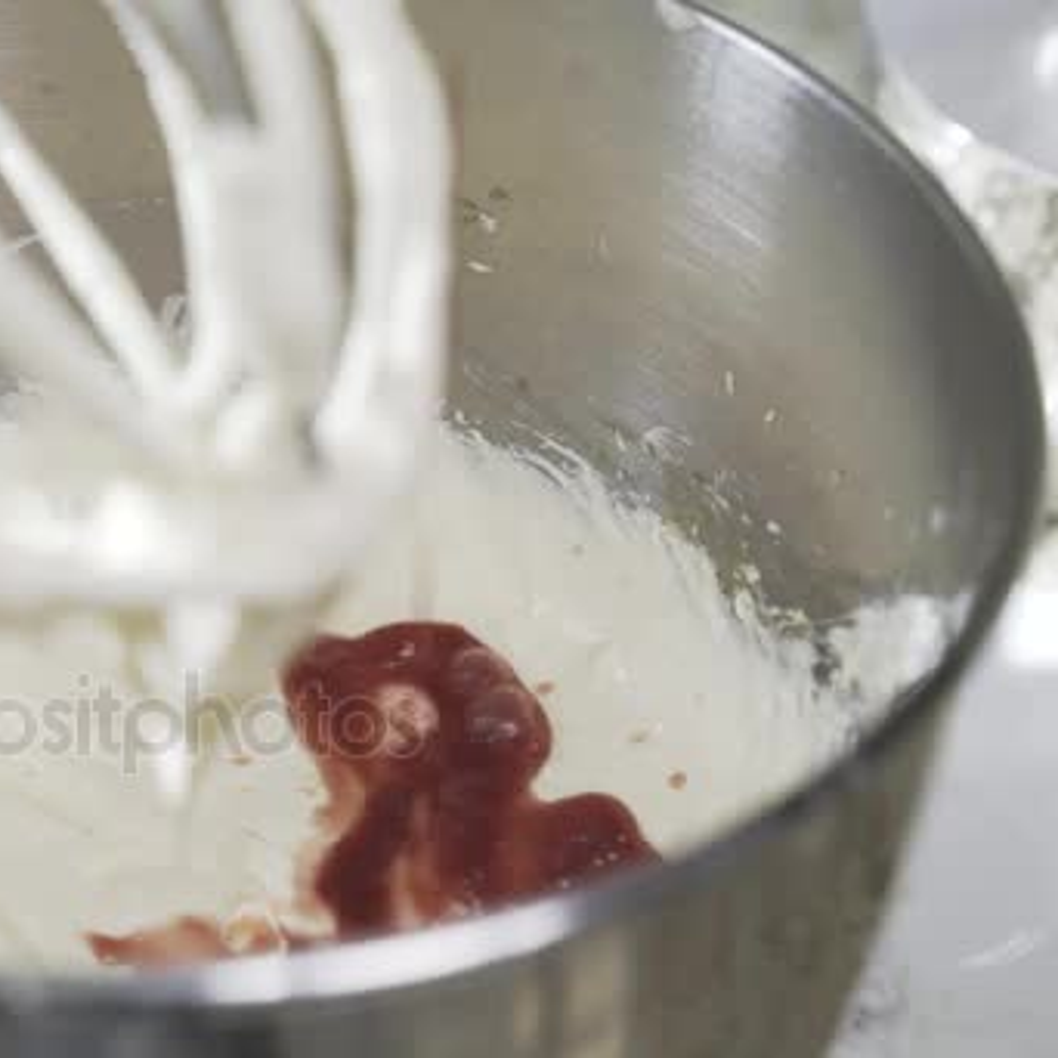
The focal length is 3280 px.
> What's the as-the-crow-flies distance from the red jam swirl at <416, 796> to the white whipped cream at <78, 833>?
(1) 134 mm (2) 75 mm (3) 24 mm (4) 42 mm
4
